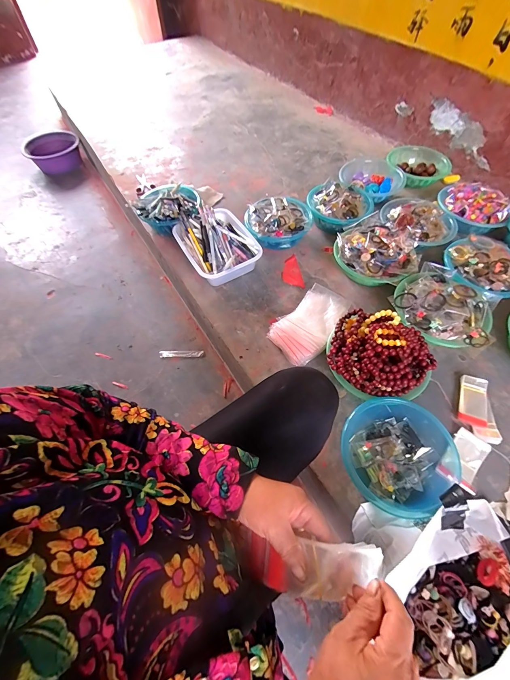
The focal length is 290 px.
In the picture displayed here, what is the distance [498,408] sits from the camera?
69.9cm

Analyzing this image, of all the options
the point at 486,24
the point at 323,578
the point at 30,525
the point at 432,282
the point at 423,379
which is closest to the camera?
the point at 30,525

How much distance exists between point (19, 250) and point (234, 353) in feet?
4.11

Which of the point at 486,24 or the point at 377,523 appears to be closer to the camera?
the point at 377,523

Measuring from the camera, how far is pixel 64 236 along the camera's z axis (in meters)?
1.41

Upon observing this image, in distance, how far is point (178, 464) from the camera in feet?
1.07

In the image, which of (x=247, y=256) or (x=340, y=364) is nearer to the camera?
(x=340, y=364)

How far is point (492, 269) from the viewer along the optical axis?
794 millimetres

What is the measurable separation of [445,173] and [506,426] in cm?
99.1

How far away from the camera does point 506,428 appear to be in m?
0.68

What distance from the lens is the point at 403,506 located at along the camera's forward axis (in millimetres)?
572

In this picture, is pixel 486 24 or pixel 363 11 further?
pixel 363 11

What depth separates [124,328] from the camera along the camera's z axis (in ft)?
3.49

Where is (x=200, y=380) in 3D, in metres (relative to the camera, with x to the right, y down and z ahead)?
(-0.179, 0.133, 0.960)

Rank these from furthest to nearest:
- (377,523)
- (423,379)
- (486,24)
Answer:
1. (486,24)
2. (423,379)
3. (377,523)

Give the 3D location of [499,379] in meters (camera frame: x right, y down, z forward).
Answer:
(0.623, 0.101, 0.739)

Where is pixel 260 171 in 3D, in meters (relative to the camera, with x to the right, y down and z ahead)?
(0.025, -0.723, 1.246)

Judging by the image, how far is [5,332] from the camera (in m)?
1.08

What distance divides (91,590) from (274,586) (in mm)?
209

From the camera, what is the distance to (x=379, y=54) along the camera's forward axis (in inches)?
46.66

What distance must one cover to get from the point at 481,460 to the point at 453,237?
0.67m

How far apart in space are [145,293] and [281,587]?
106.3 centimetres

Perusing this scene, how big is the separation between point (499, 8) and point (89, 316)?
167.1 cm
